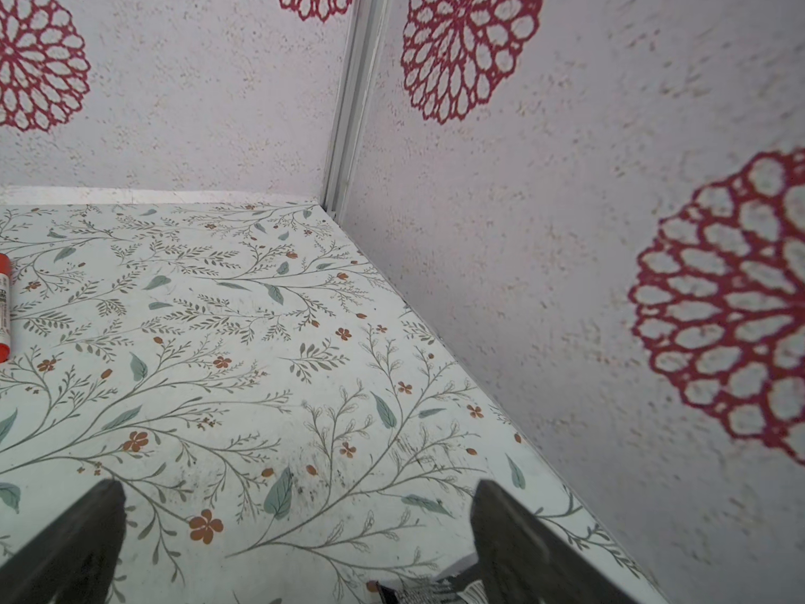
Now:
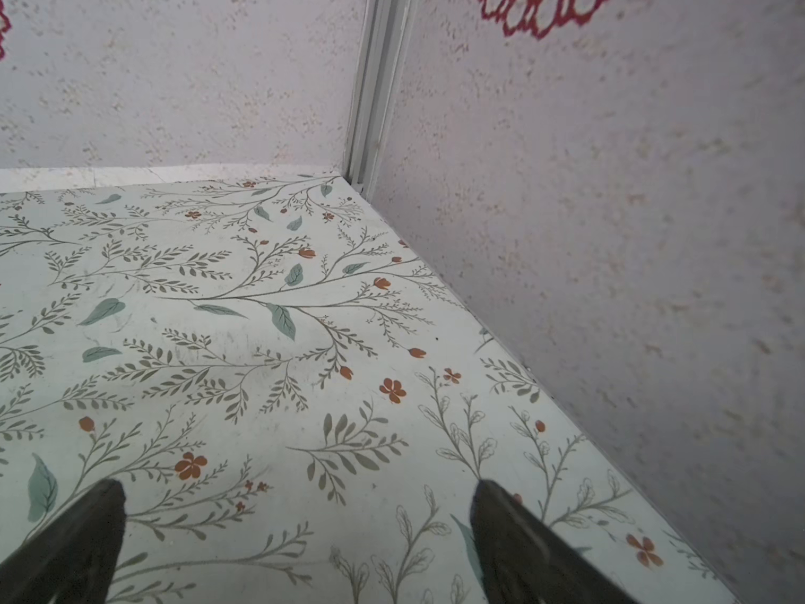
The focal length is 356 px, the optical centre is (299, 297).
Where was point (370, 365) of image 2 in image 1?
[330, 321]
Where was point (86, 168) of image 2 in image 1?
[127, 189]
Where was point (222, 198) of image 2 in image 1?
[230, 216]
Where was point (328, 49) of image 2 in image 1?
[311, 113]
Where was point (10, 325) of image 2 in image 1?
[98, 287]
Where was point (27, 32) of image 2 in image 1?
[100, 94]
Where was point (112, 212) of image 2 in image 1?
[152, 221]
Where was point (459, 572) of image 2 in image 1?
[371, 413]
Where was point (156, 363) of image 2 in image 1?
[195, 312]
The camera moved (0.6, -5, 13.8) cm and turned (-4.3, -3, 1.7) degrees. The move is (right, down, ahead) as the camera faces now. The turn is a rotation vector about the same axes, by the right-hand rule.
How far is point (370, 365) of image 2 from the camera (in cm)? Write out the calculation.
Same point in image 1: (330, 321)
Lens distortion: small
Without the rotation = (330, 321) rotated by (4.3, 3, -1.7) degrees = (349, 293)
Parallax in y = 293 − 365 = -72 px
Pixels from centre = 293 − 297 = -4 px
Depth = (focal length × move down − pixels from centre × move ahead) / parallax = (356 × (-5) − (-4) × 13.8) / (-72) = (-1780 − (-55.2)) / (-72) = -1724.8 / (-72) = 24.0 cm
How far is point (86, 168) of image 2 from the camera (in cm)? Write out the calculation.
Same point in image 1: (127, 189)
Lens distortion: small, but non-square pixels can throw off triangulation
Depth by eye ≈ 42.0 cm
